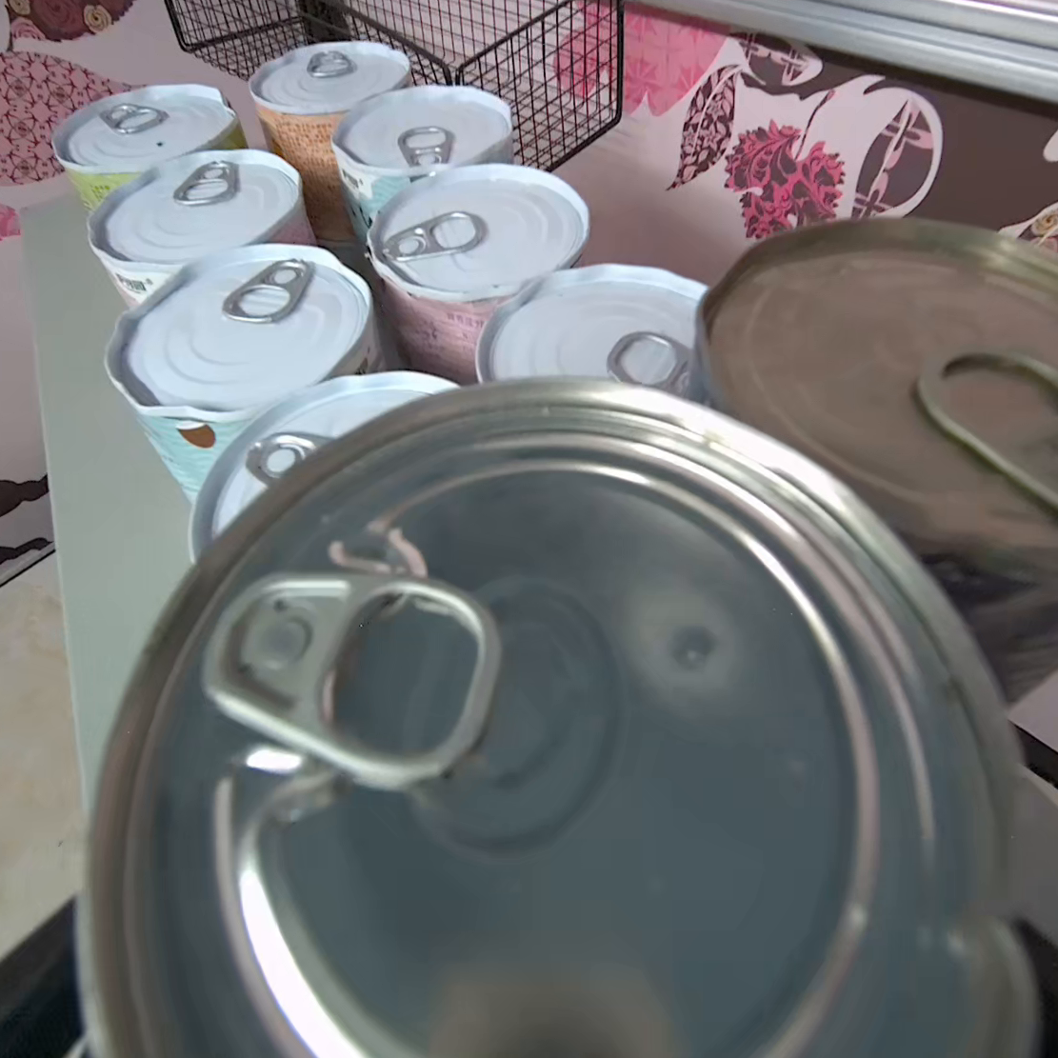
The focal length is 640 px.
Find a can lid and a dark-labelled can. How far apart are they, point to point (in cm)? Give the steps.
Can lid: at (318, 77), depth ~ 30.1 cm
Dark-labelled can: at (979, 379), depth ~ 9.5 cm
Offset in the image plane ~ 22.8 cm
Depth offset = 30.1 - 9.5 = 20.6 cm
Straight-line distance = sqrt(offset in the image plane**2 + depth offset**2) = sqrt(22.8**2 + 20.6**2) = 30.7 cm
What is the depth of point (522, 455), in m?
0.086
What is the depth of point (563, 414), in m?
0.089
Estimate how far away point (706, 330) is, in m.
0.103
